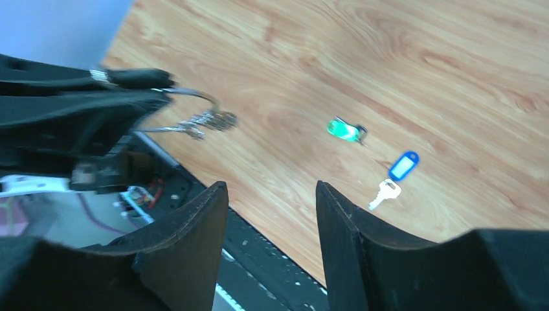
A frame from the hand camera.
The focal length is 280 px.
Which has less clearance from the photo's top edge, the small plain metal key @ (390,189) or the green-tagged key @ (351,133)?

the green-tagged key

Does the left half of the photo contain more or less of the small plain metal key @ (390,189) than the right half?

less

